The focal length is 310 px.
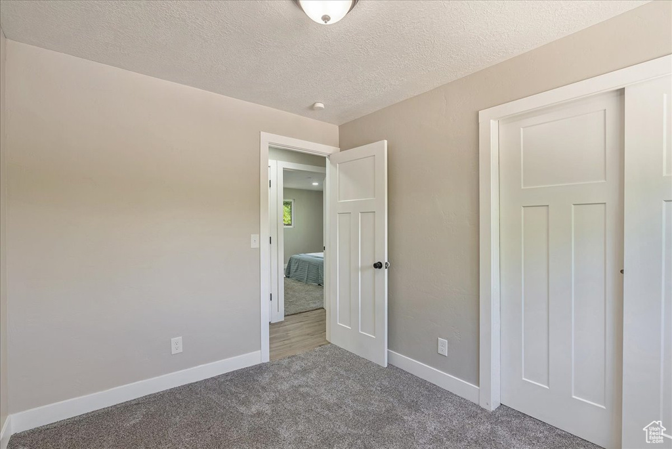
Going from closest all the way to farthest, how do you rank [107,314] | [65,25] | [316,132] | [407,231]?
[65,25], [107,314], [407,231], [316,132]

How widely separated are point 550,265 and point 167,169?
2.71 m

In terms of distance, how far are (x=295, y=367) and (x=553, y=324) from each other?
1969 mm

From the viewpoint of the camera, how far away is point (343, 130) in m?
3.32

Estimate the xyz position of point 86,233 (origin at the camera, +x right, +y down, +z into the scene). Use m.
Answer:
(-1.64, 0.06, 2.04)

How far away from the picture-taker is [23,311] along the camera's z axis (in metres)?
1.86

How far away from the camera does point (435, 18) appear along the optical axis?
1.61 m

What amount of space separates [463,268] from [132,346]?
2.43 m

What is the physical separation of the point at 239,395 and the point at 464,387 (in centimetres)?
164

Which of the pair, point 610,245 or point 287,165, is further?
point 287,165

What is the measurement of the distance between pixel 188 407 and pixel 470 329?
2.03m

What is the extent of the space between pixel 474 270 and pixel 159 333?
2349 millimetres

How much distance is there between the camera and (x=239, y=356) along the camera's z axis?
2.69m

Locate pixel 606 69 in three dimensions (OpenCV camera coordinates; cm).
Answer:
(143, -82, 164)

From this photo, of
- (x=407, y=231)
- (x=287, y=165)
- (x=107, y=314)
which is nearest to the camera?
(x=107, y=314)

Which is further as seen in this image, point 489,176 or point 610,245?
point 489,176

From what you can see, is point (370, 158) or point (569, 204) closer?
point (569, 204)

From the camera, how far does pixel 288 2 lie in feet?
4.89

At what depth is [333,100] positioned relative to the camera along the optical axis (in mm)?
2678

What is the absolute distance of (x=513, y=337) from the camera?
2.09m

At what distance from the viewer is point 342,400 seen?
86.5 inches

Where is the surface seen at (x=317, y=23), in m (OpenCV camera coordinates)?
(-0.10, -1.06, 1.63)

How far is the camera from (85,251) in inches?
80.4
